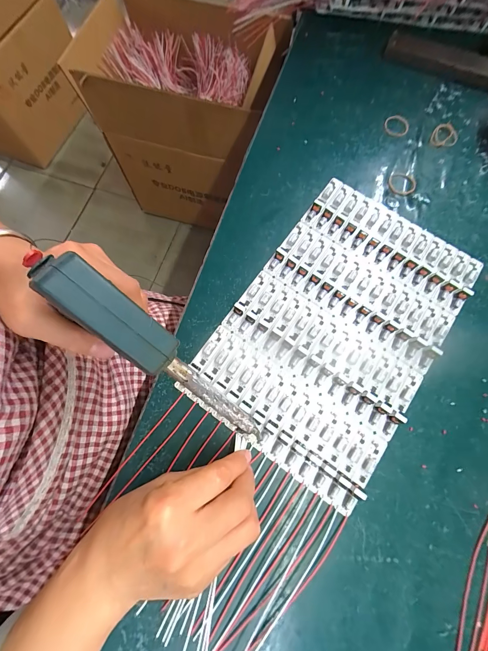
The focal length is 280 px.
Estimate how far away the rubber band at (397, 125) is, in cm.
35.6
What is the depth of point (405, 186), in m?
0.33
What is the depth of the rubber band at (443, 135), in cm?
34.2
